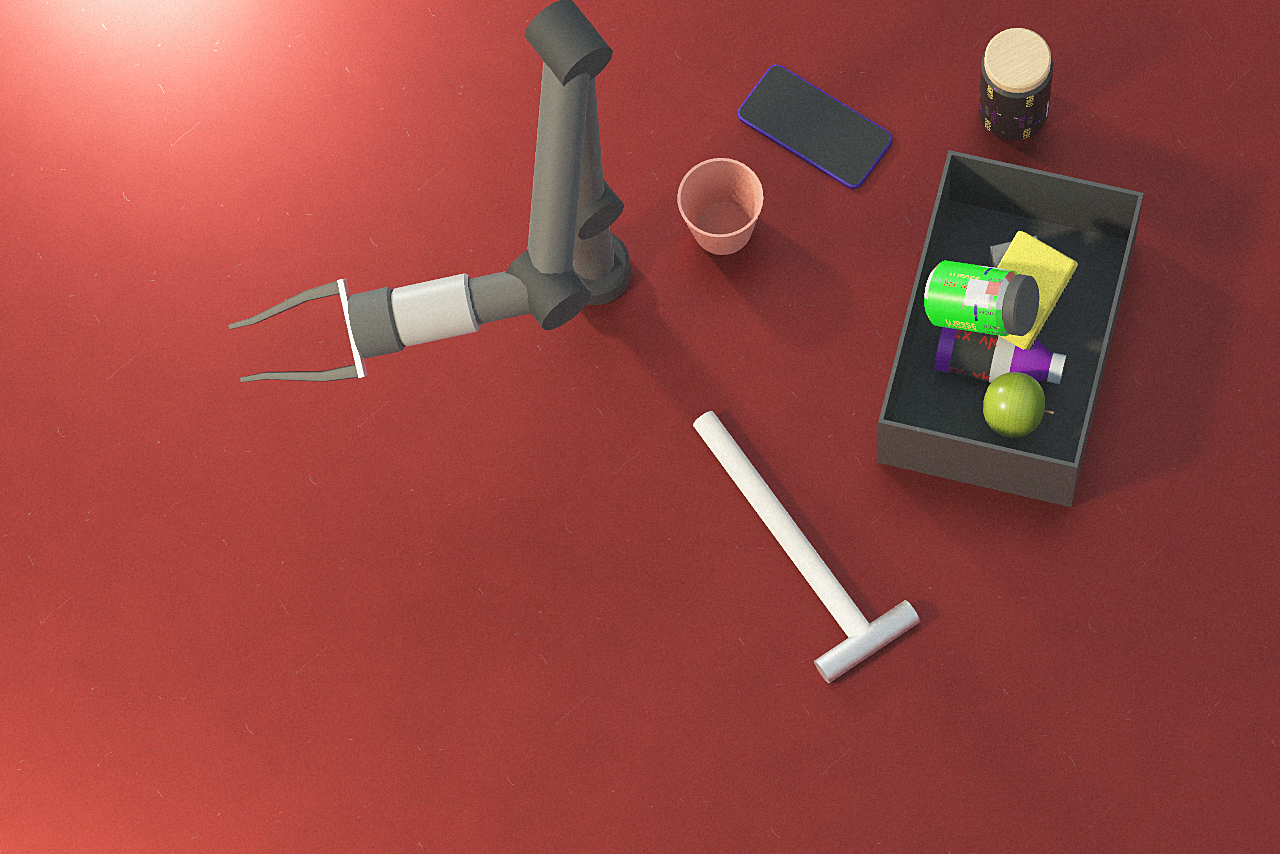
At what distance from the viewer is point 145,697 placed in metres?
4.109

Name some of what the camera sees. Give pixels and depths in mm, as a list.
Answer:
- hammer [808,561]: 4096 mm
- bottle [994,357]: 4126 mm

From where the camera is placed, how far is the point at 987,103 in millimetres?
4212

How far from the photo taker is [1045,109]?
166.54 inches

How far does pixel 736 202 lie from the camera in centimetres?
425.0

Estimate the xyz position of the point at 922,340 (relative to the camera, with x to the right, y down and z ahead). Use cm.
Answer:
(28.8, -8.8, 419.4)

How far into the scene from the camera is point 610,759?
406.4 cm

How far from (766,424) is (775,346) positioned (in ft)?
0.280

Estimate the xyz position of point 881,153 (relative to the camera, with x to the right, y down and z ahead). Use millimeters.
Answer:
(250, -284, 4261)

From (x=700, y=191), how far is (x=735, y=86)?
0.144 metres

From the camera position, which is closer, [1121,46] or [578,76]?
[578,76]

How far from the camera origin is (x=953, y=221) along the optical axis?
4237 millimetres

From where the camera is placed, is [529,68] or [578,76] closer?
[578,76]

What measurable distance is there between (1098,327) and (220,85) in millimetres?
957

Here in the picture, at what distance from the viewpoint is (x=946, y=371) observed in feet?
13.628

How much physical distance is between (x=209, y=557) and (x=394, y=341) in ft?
1.539

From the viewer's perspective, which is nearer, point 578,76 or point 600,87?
point 578,76

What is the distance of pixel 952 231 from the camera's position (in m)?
4.233
